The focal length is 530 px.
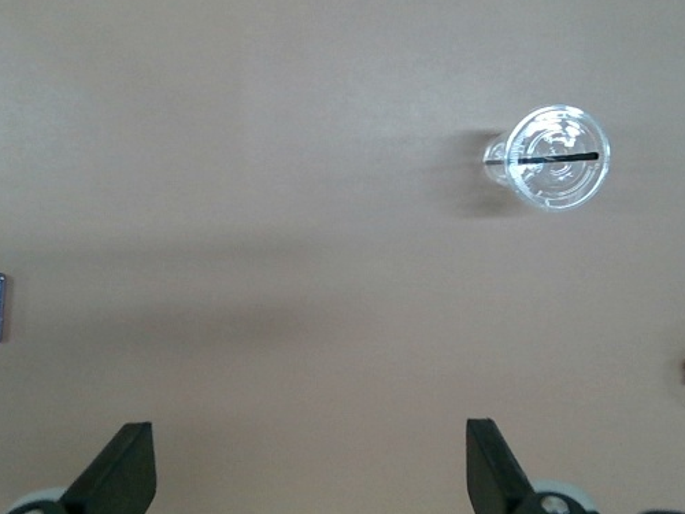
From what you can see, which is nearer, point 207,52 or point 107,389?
point 207,52

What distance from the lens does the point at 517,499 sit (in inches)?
4.54

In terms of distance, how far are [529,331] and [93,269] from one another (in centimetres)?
53.8

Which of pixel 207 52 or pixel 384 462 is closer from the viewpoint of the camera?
pixel 207 52

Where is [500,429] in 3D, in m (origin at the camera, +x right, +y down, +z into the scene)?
(0.201, 0.218, 0.677)

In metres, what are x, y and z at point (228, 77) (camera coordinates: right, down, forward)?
(-0.132, -0.207, 0.604)

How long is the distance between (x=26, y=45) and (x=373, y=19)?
400 millimetres

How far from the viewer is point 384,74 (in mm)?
603

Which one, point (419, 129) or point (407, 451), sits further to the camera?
point (407, 451)

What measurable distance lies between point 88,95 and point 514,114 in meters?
0.497

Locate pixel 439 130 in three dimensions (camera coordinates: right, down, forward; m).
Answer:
(0.113, -0.148, 0.614)

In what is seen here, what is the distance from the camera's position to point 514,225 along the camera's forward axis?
2.076 ft

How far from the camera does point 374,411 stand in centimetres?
67.3

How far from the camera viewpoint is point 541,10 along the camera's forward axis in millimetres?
590

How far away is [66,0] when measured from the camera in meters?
0.591

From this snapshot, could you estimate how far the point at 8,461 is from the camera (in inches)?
27.04

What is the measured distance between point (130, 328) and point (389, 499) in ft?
1.295

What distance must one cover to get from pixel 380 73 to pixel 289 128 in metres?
0.122

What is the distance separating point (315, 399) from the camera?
0.671 metres

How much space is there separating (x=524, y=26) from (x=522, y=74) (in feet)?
0.176

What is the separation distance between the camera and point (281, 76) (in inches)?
23.79
